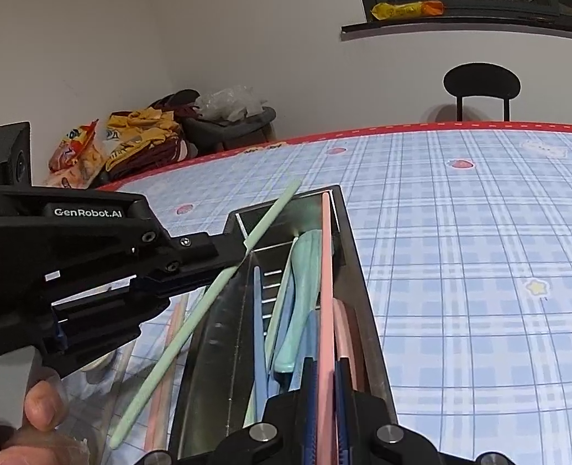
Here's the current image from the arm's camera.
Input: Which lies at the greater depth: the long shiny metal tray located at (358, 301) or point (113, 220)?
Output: the long shiny metal tray located at (358, 301)
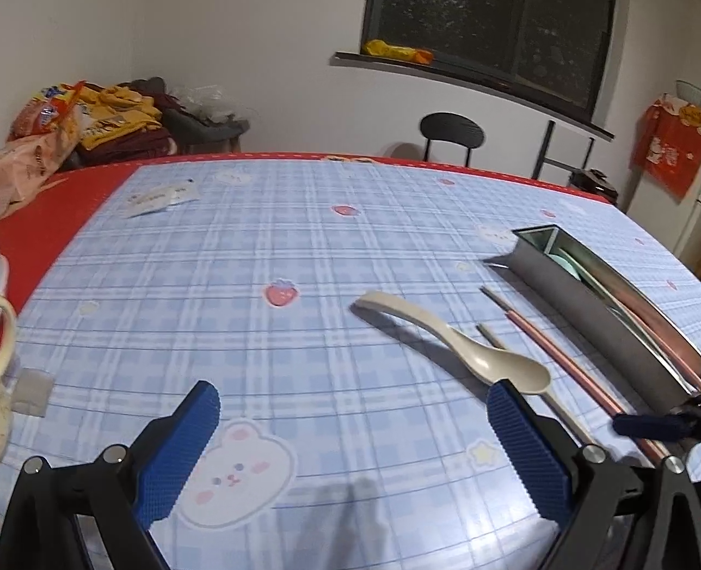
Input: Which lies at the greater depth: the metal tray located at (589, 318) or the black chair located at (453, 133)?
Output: the black chair
